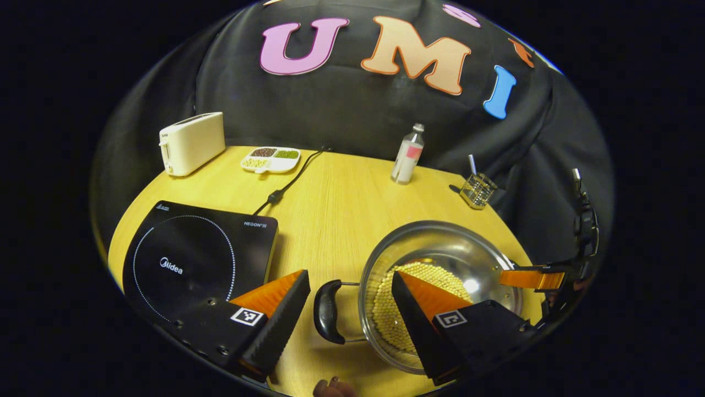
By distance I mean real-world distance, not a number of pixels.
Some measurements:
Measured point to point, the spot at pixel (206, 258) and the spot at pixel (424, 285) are 0.229 m apart.
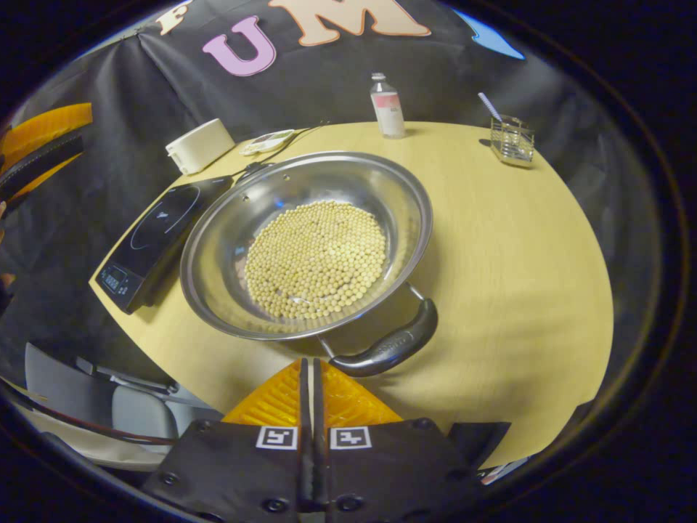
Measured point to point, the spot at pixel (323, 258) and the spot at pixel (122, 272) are 0.360 m apart.
